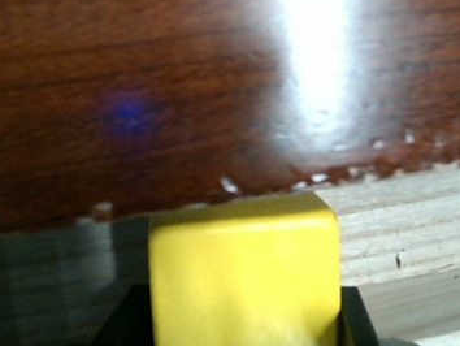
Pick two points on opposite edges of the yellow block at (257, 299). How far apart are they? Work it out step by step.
True size ≈ 4.9 cm
Opposite edges: (152, 308), (341, 292)
Size in pixels = √((341 - 152)² + (308 - 292)²) = 190 px
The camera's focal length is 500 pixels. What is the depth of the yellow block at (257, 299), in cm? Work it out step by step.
Distance from the camera = focal length × true size / size in pixels = 500 × 4.9 / 190 = 12.9 cm
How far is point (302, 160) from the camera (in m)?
0.09
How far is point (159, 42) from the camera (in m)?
0.08
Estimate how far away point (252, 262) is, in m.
0.13
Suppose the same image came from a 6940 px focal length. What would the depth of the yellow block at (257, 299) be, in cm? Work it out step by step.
Distance from the camera = focal length × true size / size in pixels = 6940 × 4.9 / 190 = 179.0 cm
